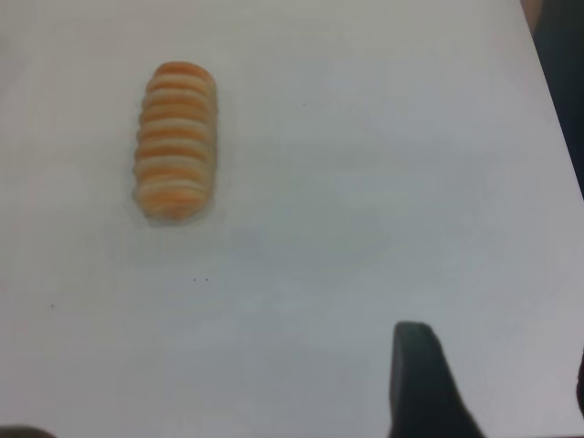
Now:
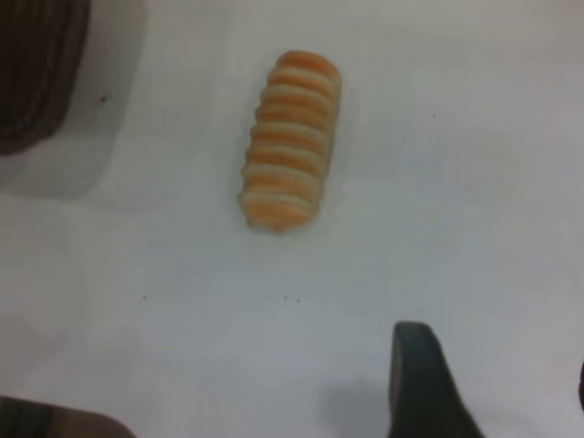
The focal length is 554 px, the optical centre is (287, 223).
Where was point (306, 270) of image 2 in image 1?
[208, 252]
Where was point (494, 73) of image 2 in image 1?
[348, 69]
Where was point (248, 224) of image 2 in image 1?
[146, 216]
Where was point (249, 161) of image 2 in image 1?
[139, 159]
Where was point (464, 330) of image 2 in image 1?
[359, 280]
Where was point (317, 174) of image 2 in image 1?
[205, 161]
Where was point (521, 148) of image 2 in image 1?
[381, 124]
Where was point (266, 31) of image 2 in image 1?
[144, 56]
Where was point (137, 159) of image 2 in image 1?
[31, 178]
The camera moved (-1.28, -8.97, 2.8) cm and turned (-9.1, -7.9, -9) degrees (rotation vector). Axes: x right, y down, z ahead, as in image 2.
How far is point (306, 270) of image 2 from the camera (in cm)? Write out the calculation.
Same point in image 1: (208, 252)
Lens distortion: small
With the camera's turn undone = (208, 252) rotated by (9.1, 7.9, 9) degrees = (288, 157)
Shift in y = 157 - 270 = -113 px
Pixels from centre = 157 - 223 = -66 px
Depth = (focal length * move down - pixels from centre * move ahead) / shift = (554 * (-8.97) - (-66) * 2.8) / (-113) = (-4969.38 - (-184.8)) / (-113) = -4784.58 / (-113) = 42.3 cm
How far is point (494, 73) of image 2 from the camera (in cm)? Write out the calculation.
Same point in image 1: (348, 69)
Lens distortion: small
With the camera's turn undone = (348, 69) rotated by (9.1, 7.9, 9) degrees = (466, -18)
Shift in y = -18 - 73 = -91 px
Pixels from centre = -18 - 223 = -241 px
Depth = (focal length * move down - pixels from centre * move ahead) / shift = (554 * (-8.97) - (-241) * 2.8) / (-91) = (-4969.38 - (-674.8)) / (-91) = -4294.58 / (-91) = 47.2 cm
